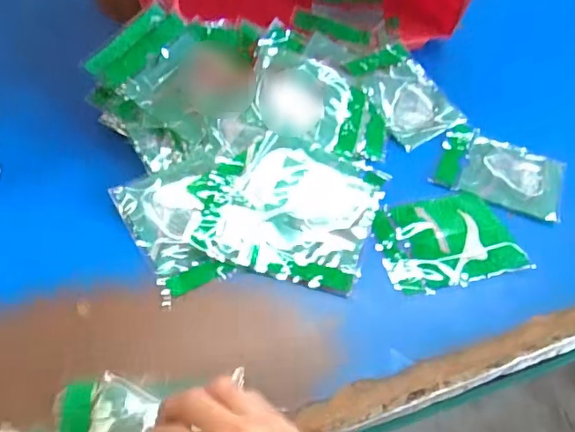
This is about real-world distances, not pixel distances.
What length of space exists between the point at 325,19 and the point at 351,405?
1.594 feet

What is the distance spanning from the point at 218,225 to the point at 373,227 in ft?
0.50

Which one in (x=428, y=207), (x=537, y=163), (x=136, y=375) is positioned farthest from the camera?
(x=537, y=163)

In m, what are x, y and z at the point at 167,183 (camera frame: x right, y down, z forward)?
(-0.119, -0.032, 0.511)

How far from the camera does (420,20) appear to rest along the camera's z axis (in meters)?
0.72

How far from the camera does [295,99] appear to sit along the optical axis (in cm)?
56.1

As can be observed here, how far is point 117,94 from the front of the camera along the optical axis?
54.5cm

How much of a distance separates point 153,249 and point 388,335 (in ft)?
0.74

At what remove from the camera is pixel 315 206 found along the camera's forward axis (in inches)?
20.17

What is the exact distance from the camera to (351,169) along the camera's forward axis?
54.6cm

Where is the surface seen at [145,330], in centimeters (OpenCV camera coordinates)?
(-11.9, 9.6, 43.1)

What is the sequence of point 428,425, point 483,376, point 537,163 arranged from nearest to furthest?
point 483,376 < point 537,163 < point 428,425

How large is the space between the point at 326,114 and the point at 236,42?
0.13 m

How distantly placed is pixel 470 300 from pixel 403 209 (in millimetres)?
113

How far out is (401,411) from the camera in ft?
1.40

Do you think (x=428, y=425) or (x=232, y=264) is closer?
(x=232, y=264)

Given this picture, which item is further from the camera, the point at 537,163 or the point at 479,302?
the point at 537,163

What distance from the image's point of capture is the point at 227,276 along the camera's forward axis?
1.521 ft

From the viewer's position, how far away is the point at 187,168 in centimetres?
51.9

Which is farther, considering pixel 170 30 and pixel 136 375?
pixel 170 30

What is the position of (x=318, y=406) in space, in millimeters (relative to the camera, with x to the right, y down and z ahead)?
(24, 149, 401)

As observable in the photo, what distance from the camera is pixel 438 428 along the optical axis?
3.651 ft

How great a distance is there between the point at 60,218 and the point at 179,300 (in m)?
0.19
